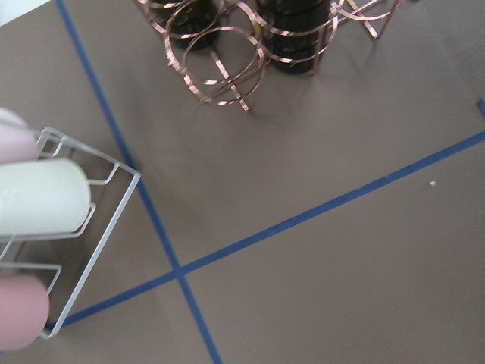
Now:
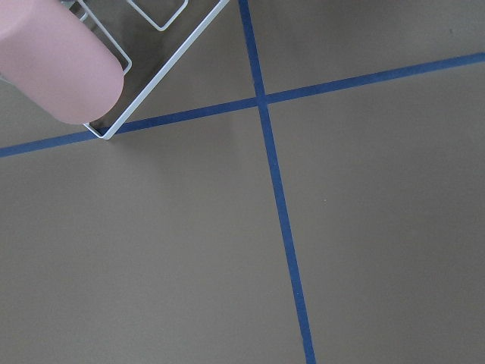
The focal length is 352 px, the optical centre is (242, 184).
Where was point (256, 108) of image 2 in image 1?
[176, 280]
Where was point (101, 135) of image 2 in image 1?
[49, 332]
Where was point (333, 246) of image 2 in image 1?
out of view
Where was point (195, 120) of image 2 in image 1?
[126, 302]
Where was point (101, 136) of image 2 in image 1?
[49, 333]
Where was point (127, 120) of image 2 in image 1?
[69, 314]
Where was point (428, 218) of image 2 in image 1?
[348, 348]
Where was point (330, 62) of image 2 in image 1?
[229, 226]
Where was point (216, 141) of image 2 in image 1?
[147, 317]
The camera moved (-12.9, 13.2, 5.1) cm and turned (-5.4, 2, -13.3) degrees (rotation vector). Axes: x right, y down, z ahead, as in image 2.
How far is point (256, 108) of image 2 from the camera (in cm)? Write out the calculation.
Match in image 1: (176, 280)
Lens distortion: small
Without the rotation = (176, 280) rotated by (5.4, -2, 13.3) degrees = (148, 227)
Disparity in y = 227 − 108 = 119 px
Pixels from centre = 227 − 184 = 43 px
Depth = (focal length × move down − pixels from centre × move ahead) ÷ disparity = (352 × 13.2 − 43 × 5.1) ÷ 119 = (4646.4 − 219.3) ÷ 119 = 4427.1 ÷ 119 = 37.2 cm
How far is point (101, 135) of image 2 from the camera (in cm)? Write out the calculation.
Match in image 1: (49, 332)
Lens distortion: small
Without the rotation = (49, 332) rotated by (5.4, -2, 13.3) degrees = (13, 249)
Disparity in y = 249 − 135 = 114 px
Pixels from centre = 249 − 184 = 65 px
Depth = (focal length × move down − pixels from centre × move ahead) ÷ disparity = (352 × 13.2 − 65 × 5.1) ÷ 114 = (4646.4 − 331.5) ÷ 114 = 4314.9 ÷ 114 = 37.8 cm
